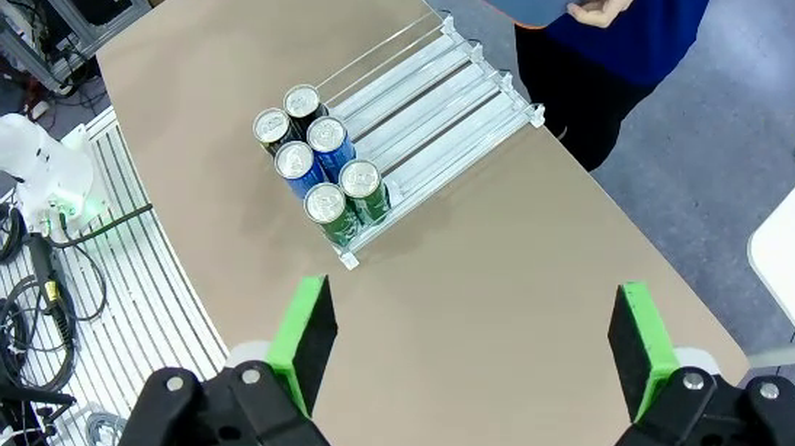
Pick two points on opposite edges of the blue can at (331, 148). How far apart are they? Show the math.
Physical size ~ 4.5 cm
Endpoints: (317, 156), (348, 139)
Apparent size = sqrt((348 - 317)**2 + (156 - 139)**2) = 35 px
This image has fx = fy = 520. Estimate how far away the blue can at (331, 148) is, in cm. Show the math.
Depth = focal length * physical size / apparent size = 520 * 4.5 / 35 = 66.9 cm
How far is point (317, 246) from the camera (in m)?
0.74
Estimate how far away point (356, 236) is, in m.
0.73
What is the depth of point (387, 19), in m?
0.91
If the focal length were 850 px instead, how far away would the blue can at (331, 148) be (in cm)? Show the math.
Depth = focal length * physical size / apparent size = 850 * 4.5 / 35 = 109.3 cm
